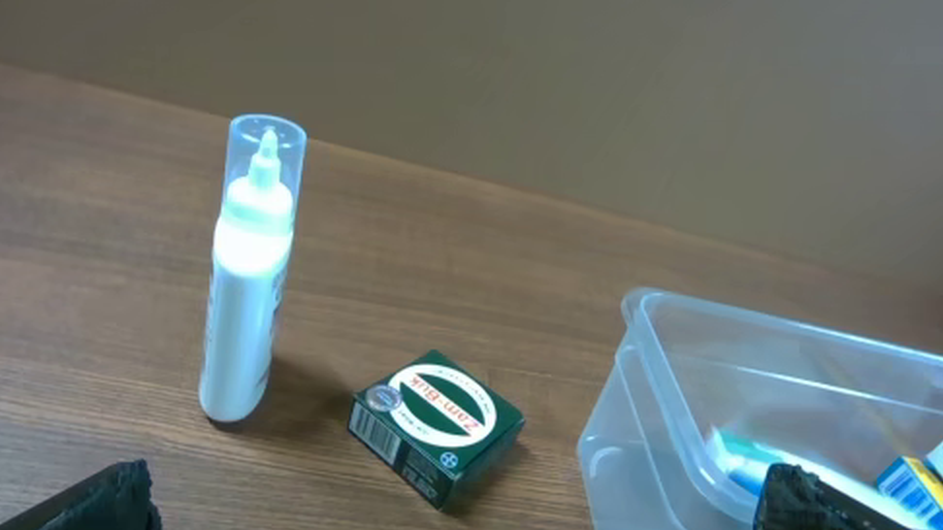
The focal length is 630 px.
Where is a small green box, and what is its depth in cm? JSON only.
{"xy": [433, 424], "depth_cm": 29.7}
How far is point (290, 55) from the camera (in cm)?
55.1
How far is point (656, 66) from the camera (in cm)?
56.7
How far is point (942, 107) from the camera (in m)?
0.594
